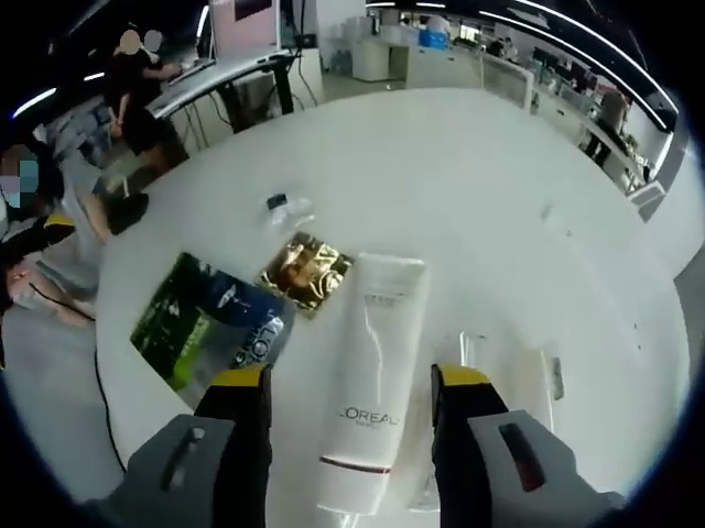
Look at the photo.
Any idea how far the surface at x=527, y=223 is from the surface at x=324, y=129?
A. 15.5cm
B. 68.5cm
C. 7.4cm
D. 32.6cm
D
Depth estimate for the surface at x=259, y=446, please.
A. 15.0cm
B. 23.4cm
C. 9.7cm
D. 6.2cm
D
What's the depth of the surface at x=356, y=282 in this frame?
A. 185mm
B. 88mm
A
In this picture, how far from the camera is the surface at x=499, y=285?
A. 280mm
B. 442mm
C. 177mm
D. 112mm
C
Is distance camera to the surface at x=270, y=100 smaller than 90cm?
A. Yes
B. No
B
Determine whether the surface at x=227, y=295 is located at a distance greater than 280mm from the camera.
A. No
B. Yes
A
